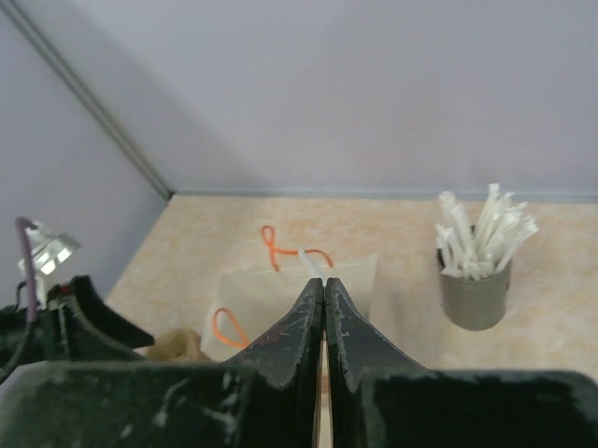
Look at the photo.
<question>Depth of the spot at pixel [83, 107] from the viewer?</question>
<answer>39.6 inches</answer>
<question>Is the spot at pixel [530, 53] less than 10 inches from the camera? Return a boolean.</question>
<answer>false</answer>
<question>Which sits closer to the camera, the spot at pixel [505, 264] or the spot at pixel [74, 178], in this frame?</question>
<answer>the spot at pixel [505, 264]</answer>
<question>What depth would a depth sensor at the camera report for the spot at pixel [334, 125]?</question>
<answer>33.1 inches</answer>
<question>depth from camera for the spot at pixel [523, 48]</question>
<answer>23.4 inches</answer>
